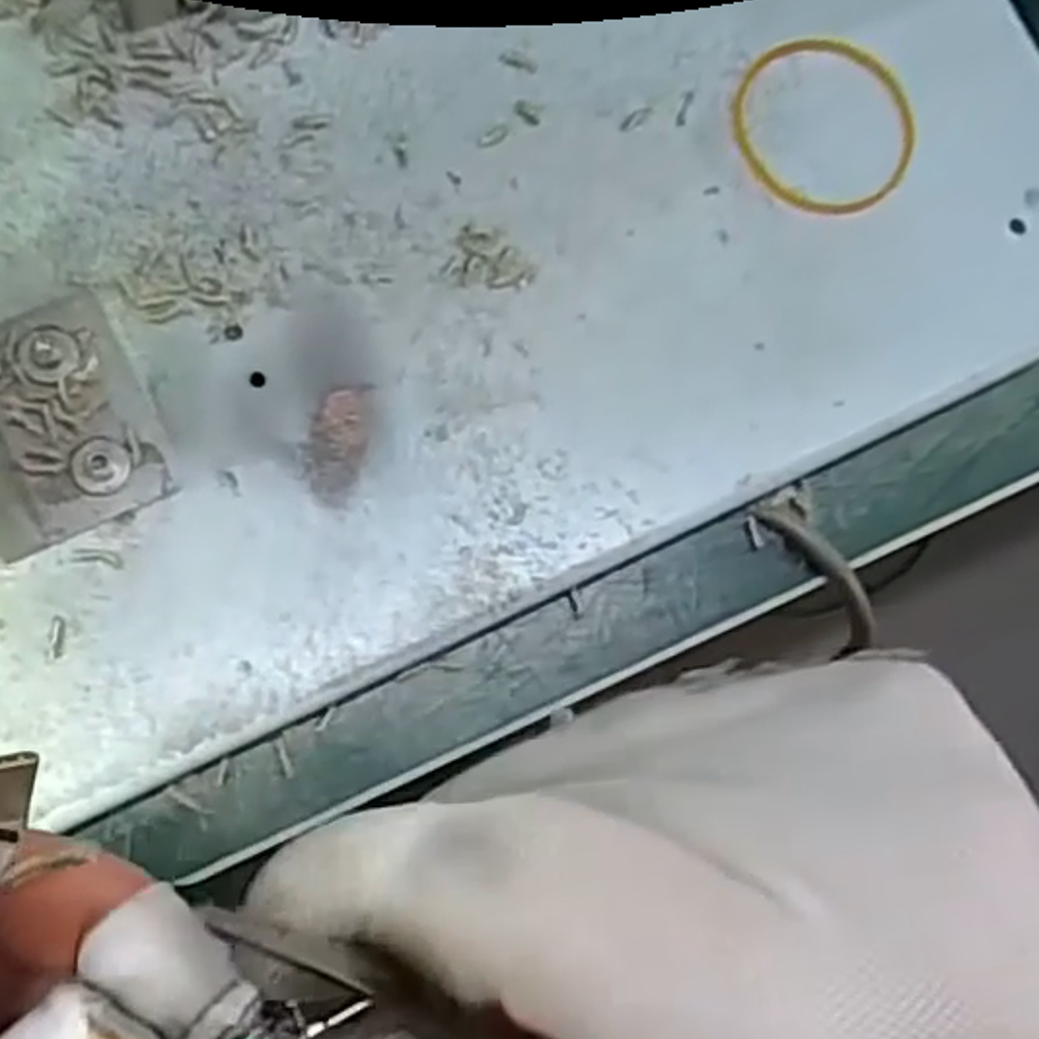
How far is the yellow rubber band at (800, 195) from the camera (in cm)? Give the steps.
Edge pixels: (730, 128), (917, 128)
Physical size ≈ 4.6 cm
Apparent size = 917 − 730 = 187 px
Focal length ≈ 1130 px
Distance from the camera = focal length × physical size / apparent size = 1130 × 4.6 / 187 = 27.8 cm
